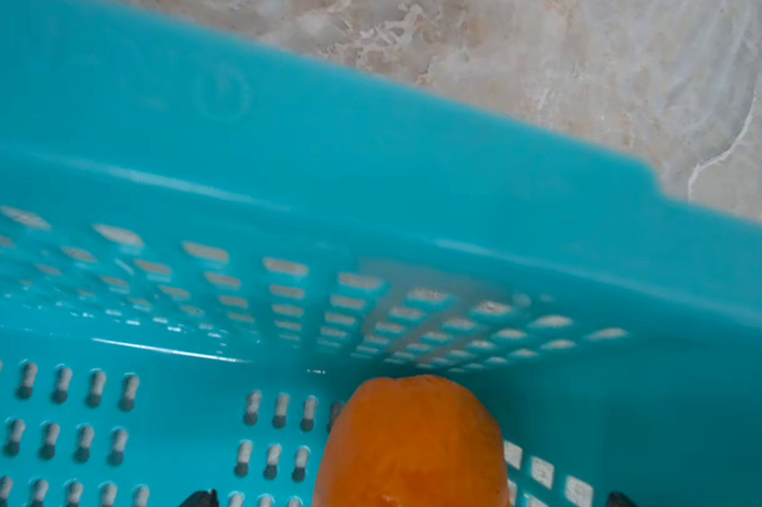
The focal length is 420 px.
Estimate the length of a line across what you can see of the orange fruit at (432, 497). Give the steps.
Physical span ≈ 5.3 cm
Edges: (314, 497), (510, 497)
Span in pixels = 510 − 314 = 196 px
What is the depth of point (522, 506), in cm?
12.9
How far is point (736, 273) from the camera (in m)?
0.06
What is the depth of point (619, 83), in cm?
17.2
